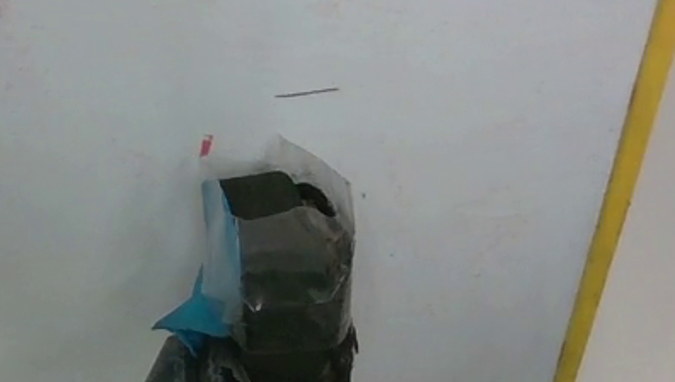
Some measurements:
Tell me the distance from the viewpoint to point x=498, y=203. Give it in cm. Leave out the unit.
32.2
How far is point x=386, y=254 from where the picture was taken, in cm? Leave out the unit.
30.1
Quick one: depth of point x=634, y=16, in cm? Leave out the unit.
37.5
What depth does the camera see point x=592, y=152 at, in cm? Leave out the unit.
34.3
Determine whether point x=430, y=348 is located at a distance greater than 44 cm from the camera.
No.
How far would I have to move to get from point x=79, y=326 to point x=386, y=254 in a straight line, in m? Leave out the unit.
0.124
